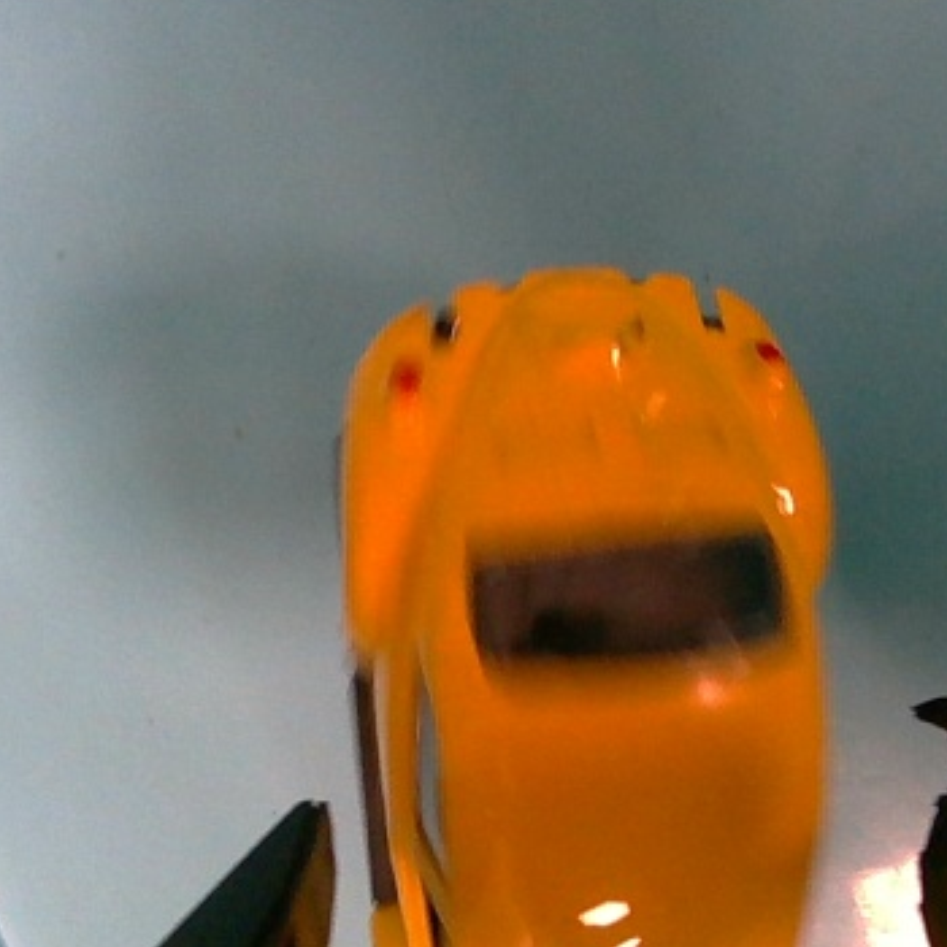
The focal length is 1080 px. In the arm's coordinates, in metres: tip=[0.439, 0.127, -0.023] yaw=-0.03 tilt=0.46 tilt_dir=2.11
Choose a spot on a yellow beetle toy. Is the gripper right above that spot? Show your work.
Yellow beetle toy: pixel (591, 702)
Spot straight below the gripper: (602, 808)
Gap right in the image: about 0.002 m
Gap up in the image: about 0.015 m
Image right, in the arm's axes = (cos(yaw), sin(yaw)) = (cos(-0.03), sin(-0.03)) = (1.000, -0.030)
Image up, in the arm's axes = (-sin(yaw), cos(yaw)) = (0.030, 1.000)
Move = gap right * image right + gap up * image up = 0.002 * (1.000, -0.030) + 0.015 * (0.030, 1.000) = (0.002, 0.015) m
Goal = tip + move = (0.439, 0.127) + (0.002, 0.015) = (0.441, 0.142) m
Distance to move = sqrt(0.002^2 + 0.015^2) = 0.015 m
Lined up (within 0.02 m)? 0.015 < 0.02, so yes
